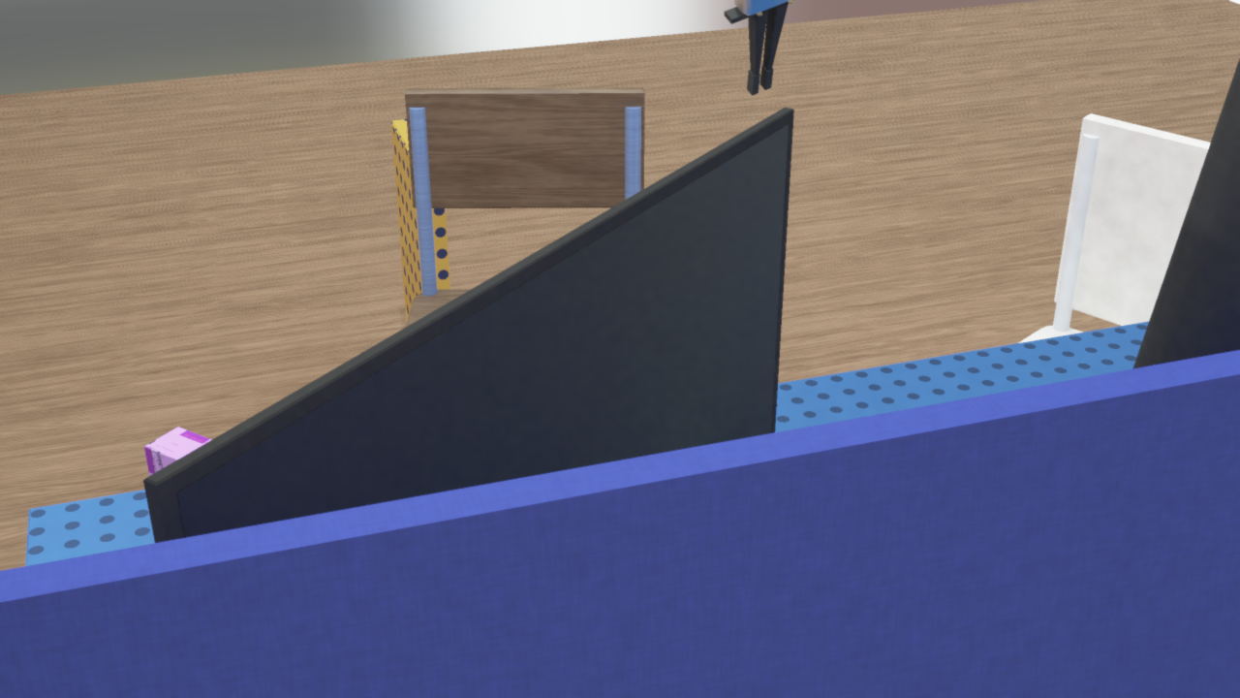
between point (x=325, y=414) and point (x=629, y=167) which is further from camera
point (x=629, y=167)
Is the distance from the camera to point (x=1222, y=227) greater than the distance to point (x=289, y=604)? (Y/N)
Y
Distance of point (x=756, y=393) from the lens? [m]
1.077 m
Estimate the distance from the camera to point (x=727, y=326). [m]
1.003 m
What distance separates point (x=1076, y=261) from the camera? [m]
2.458 m
